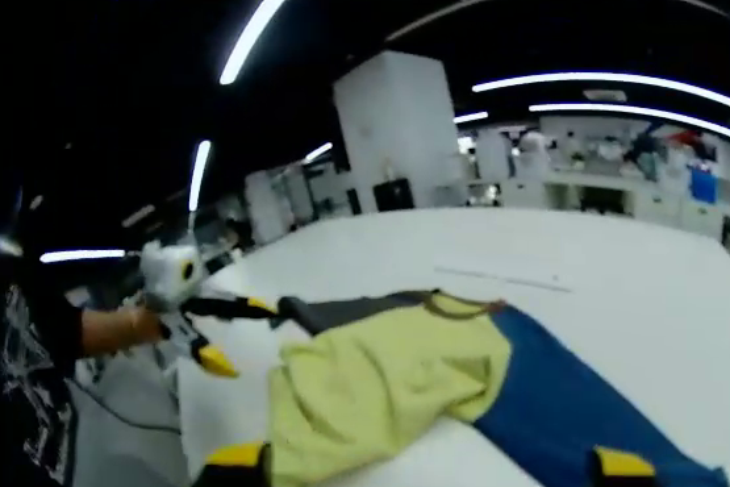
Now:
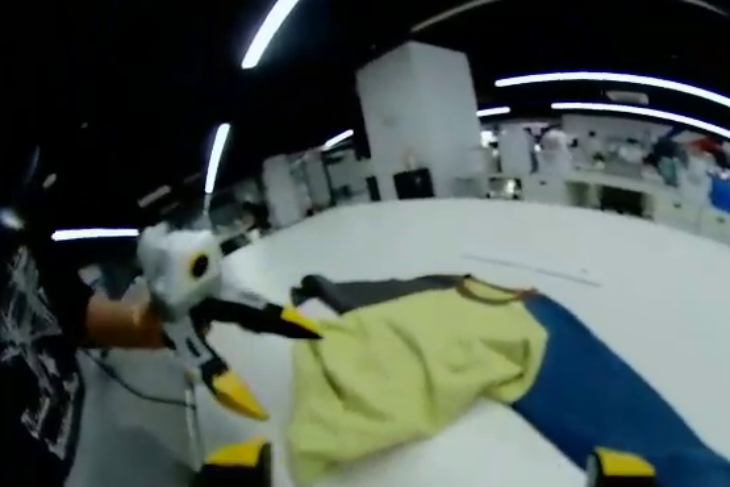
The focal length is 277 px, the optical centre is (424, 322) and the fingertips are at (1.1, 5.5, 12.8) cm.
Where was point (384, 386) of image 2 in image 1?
[349, 408]
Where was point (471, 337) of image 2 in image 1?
[433, 356]
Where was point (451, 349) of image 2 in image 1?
[414, 369]
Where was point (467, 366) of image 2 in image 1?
[428, 386]
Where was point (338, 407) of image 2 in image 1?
[307, 429]
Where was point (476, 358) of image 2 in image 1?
[437, 378]
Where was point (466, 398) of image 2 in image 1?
[426, 418]
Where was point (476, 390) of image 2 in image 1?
[436, 409]
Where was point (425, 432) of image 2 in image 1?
[387, 453]
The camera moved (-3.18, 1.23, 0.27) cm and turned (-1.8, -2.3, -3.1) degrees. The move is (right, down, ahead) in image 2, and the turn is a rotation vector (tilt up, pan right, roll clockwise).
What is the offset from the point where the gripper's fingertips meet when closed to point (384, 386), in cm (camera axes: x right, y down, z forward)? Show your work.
Same point in image 1: (349, 408)
Lens distortion: too large to triangulate
Depth by eye ≈ 29.0 cm
Right of the camera ≈ -4.2 cm
Down from the camera ≈ 6.9 cm
From the fingertips = (right, down, depth) − fingertips = (-4.2, 6.9, 29.0) − (1.1, 5.5, 12.8) = (-5.3, 1.4, 16.2) cm
Between the fingers? no
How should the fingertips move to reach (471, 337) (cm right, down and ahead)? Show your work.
Same point in image 1: (433, 356)
Lens distortion: small
Without the rotation = (433, 356) rotated by (1.8, 2.3, 3.1) degrees = (442, 348)
Shift in x = 442 − 471 = -29 px
Pixels from centre = 442 − 424 = 18 px
Depth = (focal length × move right − pixels from centre × move ahead) / shift = (277 × (-3.18) − 18 × 0.27) / (-29) = (-880.86 − 4.86) / (-29) = -885.72 / (-29) = 30.5 cm
Right of the camera = (x − centre x) × depth / focal length = (471 − 424) × 30.5 / 277 = 5.2 cm
Down from the camera = (y − centre y) × depth / focal length = (337 − 322) × 30.5 / 277 = 1.7 cm
From the fingertips = (right, down, depth) − fingertips = (5.2, 1.7, 30.5) − (1.1, 5.5, 12.8) = (4.1, -3.8, 17.7) cm
Between the fingers? no
